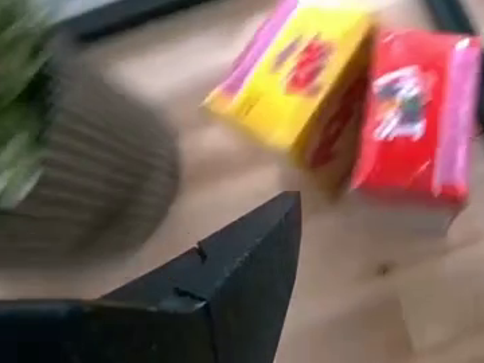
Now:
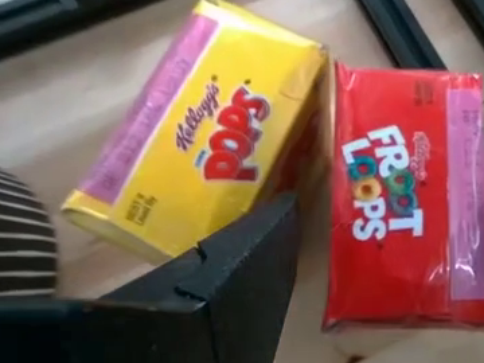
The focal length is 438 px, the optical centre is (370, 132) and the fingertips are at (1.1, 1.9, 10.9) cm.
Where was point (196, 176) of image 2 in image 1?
[280, 92]
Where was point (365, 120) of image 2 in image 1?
[392, 63]
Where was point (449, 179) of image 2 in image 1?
[445, 104]
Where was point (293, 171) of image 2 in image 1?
[348, 110]
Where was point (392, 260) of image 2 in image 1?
[398, 153]
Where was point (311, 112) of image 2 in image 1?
[360, 62]
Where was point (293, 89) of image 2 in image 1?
[347, 44]
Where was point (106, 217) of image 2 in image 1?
[226, 110]
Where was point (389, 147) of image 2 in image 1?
[406, 81]
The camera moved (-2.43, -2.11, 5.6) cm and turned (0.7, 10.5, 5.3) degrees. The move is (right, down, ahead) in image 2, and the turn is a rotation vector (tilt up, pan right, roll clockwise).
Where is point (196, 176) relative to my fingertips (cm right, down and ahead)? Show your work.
Match in image 1: (280, 92)
Lens distortion: small
Without the rotation = (280, 92) rotated by (-0.7, -10.5, -5.3) degrees = (189, 108)
Parallax in y = 108 - 176 = -68 px
Pixels from centre = 108 - 132 = -24 px
Depth = (focal length * move down - pixels from centre * move ahead) / parallax = (438 * (-2.11) - (-24) * 5.6) / (-68) = (-924.18 - (-134.4)) / (-68) = -789.78 / (-68) = 11.6 cm
Right of the camera = (x - centre x) * depth / focal length = (196 - 370) * 11.6 / 438 = -4.6 cm
Down from the camera = (y - centre y) * depth / focal length = (176 - 132) * 11.6 / 438 = 1.2 cm
From the fingertips = (right, down, depth) - fingertips = (-4.6, 1.2, 11.6) - (1.1, 1.9, 10.9) = (-5.7, -0.7, 0.7) cm
Would closing now pinch that exact spot? no
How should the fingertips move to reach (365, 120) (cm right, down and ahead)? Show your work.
Match in image 1: (392, 63)
Lens distortion: small
Without the rotation = (392, 63) rotated by (-0.7, -10.5, -5.3) degrees = (305, 70)
Parallax in x = 305 - 365 = -60 px
Pixels from centre = 305 - 370 = -65 px
Depth = (focal length * move right - pixels from centre * move ahead) / parallax = (438 * (-2.43) - (-65) * 5.6) / (-60) = (-1064.34 - (-364)) / (-60) = -700.34 / (-60) = 11.7 cm
Right of the camera = (x - centre x) * depth / focal length = (365 - 370) * 11.7 / 438 = -0.1 cm
Down from the camera = (y - centre y) * depth / focal length = (120 - 132) * 11.7 / 438 = -0.3 cm
From the fingertips = (right, down, depth) - fingertips = (-0.1, -0.3, 11.7) - (1.1, 1.9, 10.9) = (-1.2, -2.2, 0.8) cm
Would closing now pinch that exact spot? no
